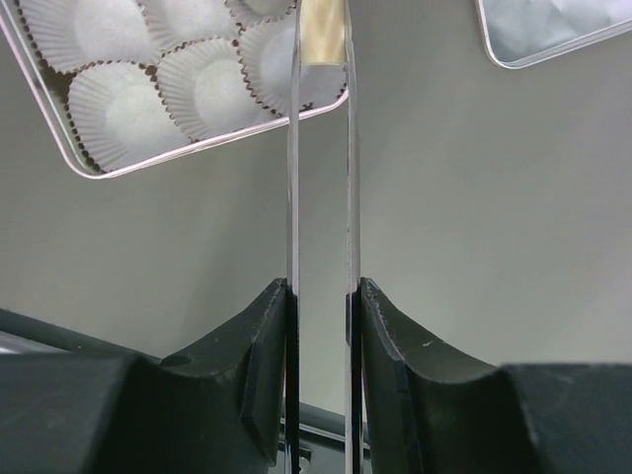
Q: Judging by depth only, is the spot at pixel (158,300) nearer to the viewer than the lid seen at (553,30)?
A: No
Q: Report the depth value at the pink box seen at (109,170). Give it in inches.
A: Around 9.9 in
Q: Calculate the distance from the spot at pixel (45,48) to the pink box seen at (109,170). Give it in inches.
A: Around 3.1 in
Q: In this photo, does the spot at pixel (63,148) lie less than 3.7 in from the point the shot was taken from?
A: No
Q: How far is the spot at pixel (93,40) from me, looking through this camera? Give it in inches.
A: Around 9.5 in
